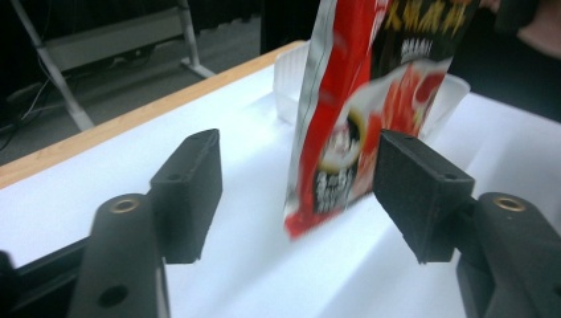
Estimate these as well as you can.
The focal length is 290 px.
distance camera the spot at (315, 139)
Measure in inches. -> 6 in
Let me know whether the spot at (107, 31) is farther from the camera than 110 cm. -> yes
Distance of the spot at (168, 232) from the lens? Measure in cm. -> 8 cm
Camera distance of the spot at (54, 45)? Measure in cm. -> 135 cm
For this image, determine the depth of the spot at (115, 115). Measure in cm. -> 155 cm
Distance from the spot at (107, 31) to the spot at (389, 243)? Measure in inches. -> 69 in
